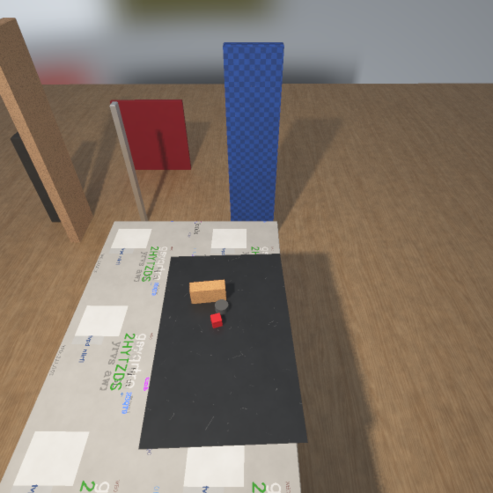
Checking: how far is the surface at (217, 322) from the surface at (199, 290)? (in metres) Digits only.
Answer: 0.112
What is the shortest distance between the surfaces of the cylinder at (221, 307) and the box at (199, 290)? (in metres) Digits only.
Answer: 0.010
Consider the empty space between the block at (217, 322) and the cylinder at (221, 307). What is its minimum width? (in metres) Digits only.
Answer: 0.013
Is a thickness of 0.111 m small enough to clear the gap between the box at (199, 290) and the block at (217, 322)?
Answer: no
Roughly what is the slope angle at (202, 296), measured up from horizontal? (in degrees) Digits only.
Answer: 90
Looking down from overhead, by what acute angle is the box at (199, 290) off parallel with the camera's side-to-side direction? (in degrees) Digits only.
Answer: 6
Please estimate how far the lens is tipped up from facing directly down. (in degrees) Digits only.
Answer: 46
